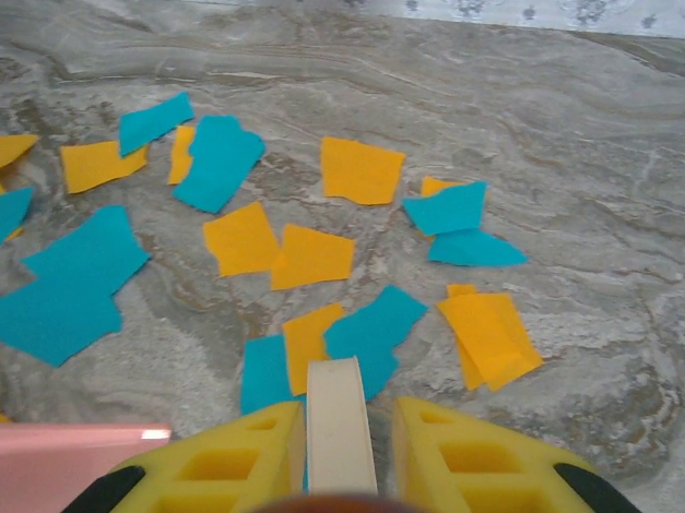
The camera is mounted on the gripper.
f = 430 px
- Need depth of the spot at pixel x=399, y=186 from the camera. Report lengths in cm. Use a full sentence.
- From where the picture was taken, the spot at pixel x=399, y=186 is about 32.6 centimetres away.
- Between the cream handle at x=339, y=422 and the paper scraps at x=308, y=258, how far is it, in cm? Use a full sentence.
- The real-world distance between the paper scraps at x=308, y=258 and the cream handle at x=339, y=422 is approximately 15.5 centimetres.
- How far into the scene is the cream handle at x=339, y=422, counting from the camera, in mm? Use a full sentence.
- From the lens, the cream handle at x=339, y=422 is about 151 millimetres away.
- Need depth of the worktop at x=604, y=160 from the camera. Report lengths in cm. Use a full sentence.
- The distance from the camera to the worktop at x=604, y=160 is 34.2 centimetres.
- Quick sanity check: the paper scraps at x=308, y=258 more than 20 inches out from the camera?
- no
